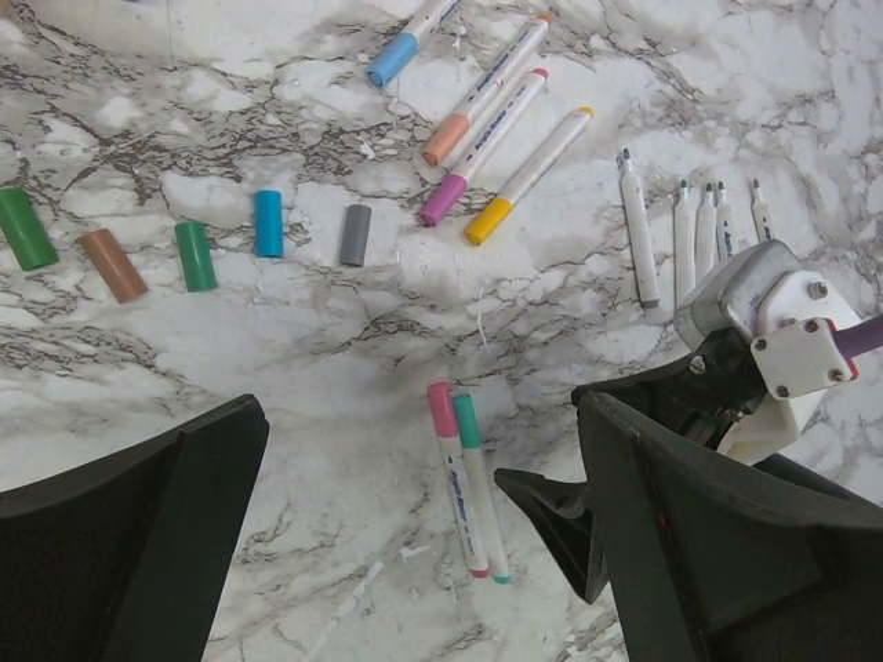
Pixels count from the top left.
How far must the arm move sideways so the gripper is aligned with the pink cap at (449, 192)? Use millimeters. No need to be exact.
That's 10 millimeters right.
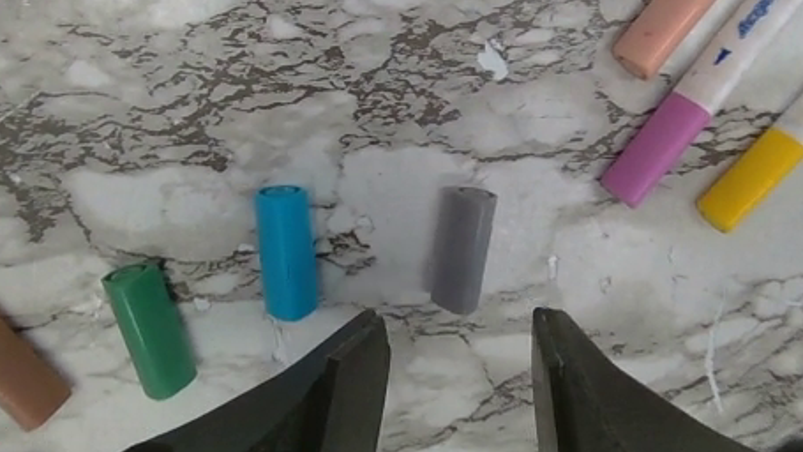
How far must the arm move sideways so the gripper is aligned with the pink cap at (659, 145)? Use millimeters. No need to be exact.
That's 50 millimeters right.
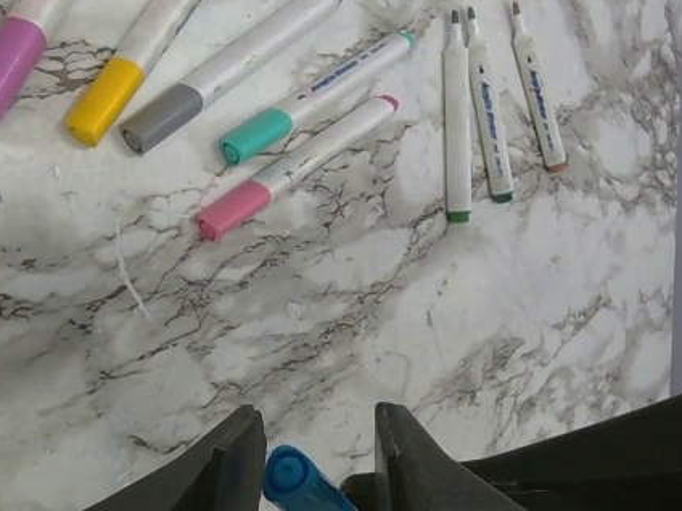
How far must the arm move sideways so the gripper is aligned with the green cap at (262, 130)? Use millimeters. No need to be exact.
That's 26 millimeters left.
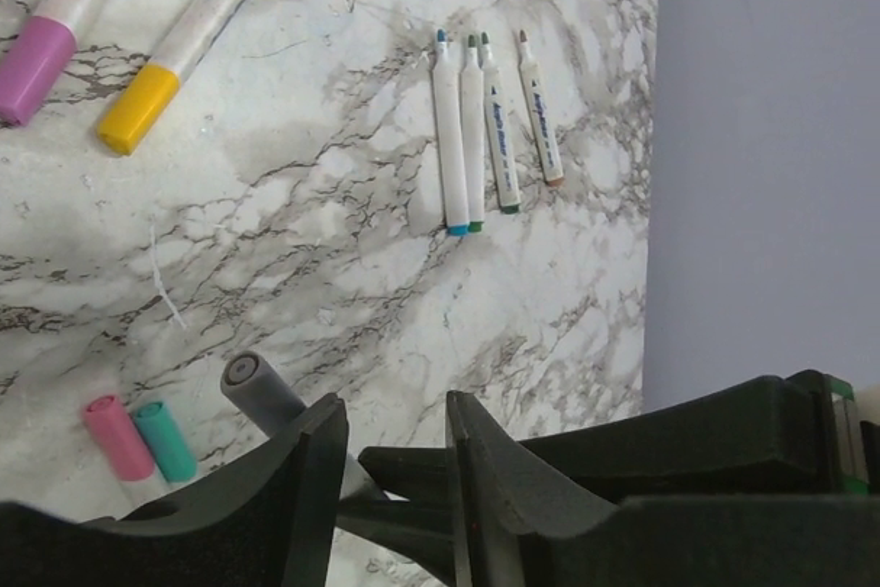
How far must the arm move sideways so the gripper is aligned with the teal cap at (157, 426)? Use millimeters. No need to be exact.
That's 88 millimeters left.
